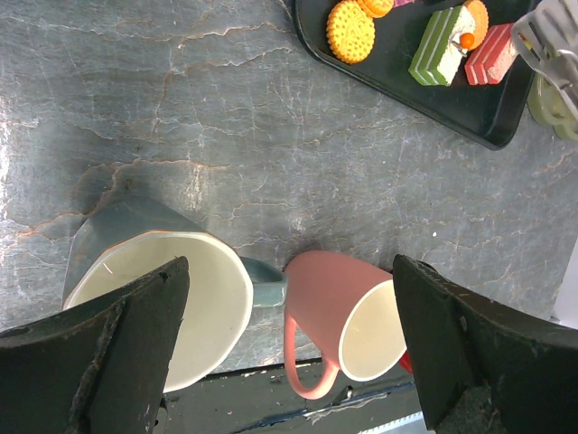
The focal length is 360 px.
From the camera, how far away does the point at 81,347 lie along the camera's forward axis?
0.075 metres

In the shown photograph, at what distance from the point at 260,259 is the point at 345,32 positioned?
0.203 meters

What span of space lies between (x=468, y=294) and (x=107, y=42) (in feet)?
0.786

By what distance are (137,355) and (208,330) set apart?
0.299 ft

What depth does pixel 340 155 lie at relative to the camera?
0.333m

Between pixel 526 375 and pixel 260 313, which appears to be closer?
pixel 526 375

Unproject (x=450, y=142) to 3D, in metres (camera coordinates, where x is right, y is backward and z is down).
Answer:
(0.183, -0.414, -0.089)

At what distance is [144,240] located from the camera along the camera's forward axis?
0.481ft

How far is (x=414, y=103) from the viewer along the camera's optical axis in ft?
1.145

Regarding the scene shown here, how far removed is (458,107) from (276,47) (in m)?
0.241

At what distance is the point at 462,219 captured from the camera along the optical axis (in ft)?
1.531

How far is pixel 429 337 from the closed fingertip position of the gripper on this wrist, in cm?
6.2

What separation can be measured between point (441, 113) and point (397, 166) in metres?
0.082

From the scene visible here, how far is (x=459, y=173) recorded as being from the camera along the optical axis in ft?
1.439

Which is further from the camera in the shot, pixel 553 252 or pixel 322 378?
pixel 553 252

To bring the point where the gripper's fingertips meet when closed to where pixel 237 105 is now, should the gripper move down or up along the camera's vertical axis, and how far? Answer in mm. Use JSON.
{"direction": "up", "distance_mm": 105}

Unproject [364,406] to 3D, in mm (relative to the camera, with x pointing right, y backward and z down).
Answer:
(88, -440, 236)

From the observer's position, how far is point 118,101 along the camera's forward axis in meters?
0.227

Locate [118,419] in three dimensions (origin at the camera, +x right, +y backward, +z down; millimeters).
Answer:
(-45, -90, 52)

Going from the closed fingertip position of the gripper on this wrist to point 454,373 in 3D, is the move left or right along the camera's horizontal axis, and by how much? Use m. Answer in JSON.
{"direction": "right", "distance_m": 0.043}

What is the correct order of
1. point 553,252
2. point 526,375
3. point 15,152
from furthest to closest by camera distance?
1. point 553,252
2. point 15,152
3. point 526,375

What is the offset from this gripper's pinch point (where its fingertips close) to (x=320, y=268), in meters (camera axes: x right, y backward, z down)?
(0.023, -0.146, 0.022)

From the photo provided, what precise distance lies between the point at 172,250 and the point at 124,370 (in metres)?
0.152

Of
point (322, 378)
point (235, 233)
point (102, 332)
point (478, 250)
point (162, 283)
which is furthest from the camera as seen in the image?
point (478, 250)

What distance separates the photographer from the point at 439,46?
327mm

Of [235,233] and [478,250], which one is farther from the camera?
[478,250]

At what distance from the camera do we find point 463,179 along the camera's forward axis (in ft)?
1.465
